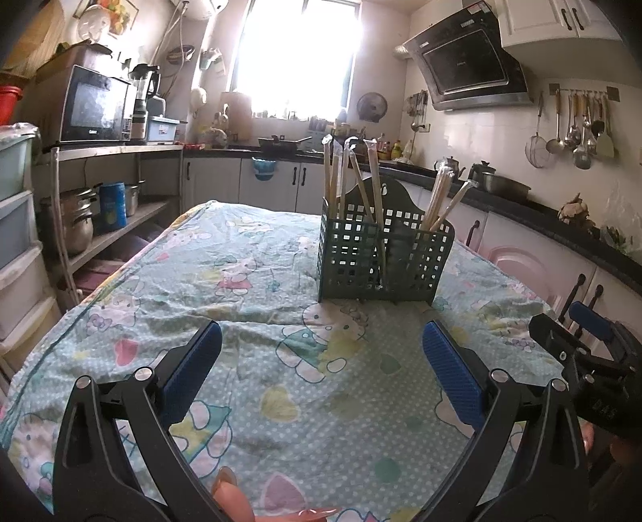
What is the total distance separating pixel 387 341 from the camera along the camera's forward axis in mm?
250

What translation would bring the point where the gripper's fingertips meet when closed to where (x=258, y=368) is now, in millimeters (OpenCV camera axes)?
(-53, 62, 64)

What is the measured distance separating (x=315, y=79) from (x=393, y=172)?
4.989 feet

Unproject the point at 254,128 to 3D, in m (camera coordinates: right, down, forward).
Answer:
(-0.585, -1.130, 1.928)

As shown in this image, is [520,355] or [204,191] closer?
[520,355]

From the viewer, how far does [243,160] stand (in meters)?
1.521

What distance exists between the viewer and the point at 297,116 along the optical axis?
6.513 feet

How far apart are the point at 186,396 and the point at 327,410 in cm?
13.0

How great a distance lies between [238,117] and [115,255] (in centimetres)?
153.2

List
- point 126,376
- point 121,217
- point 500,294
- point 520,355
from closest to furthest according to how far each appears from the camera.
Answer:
1. point 126,376
2. point 520,355
3. point 500,294
4. point 121,217

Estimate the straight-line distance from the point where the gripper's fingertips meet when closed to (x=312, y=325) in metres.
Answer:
0.139

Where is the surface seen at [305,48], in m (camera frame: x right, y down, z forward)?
(-0.147, -2.004, 1.761)

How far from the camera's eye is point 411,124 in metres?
1.888

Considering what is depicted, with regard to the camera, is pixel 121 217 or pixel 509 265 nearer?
pixel 509 265

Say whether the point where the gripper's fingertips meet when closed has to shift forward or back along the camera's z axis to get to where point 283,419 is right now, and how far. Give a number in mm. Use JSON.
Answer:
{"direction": "forward", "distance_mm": 21}

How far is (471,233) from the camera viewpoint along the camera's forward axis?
0.659 meters

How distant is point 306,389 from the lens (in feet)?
0.600

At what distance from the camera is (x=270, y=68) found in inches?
71.01

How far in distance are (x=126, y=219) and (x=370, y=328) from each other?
43.22 inches

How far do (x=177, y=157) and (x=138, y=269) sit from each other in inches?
57.22

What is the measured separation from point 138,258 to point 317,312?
1.000 ft

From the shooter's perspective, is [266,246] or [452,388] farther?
[266,246]

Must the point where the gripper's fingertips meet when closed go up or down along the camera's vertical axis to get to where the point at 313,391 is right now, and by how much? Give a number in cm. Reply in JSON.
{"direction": "down", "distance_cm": 7.6}

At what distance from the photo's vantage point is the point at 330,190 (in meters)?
0.331

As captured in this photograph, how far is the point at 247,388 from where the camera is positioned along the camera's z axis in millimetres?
171

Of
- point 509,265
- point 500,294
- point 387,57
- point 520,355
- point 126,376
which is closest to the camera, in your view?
point 126,376

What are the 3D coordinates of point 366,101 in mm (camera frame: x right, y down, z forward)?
(427, -1430, 1948)
